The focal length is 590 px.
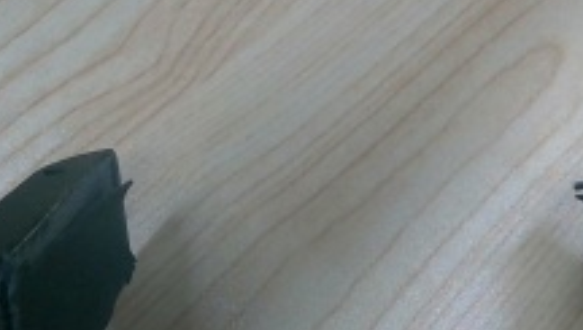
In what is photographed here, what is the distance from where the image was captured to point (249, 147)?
0.367 feet

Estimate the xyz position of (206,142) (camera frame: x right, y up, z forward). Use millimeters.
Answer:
(-16, 4, 113)

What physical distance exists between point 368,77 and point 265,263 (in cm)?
4.3

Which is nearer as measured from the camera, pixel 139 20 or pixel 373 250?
pixel 373 250

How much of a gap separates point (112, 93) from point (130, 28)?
1.6cm

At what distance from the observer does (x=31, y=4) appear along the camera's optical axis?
0.423 ft

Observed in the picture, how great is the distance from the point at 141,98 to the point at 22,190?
43 millimetres

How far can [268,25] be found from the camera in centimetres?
12.4

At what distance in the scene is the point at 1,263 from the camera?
62 millimetres

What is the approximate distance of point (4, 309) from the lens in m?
0.06

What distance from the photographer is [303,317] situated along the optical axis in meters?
0.10

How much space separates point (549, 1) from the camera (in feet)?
0.41

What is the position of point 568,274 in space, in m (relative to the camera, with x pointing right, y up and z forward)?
(0.049, -0.019, 0.099)

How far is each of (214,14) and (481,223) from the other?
0.07 m

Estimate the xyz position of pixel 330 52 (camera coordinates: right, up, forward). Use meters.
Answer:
(0.008, 0.023, 0.121)

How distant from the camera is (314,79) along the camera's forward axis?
118 millimetres

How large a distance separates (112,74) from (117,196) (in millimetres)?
43

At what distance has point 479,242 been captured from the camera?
102 mm
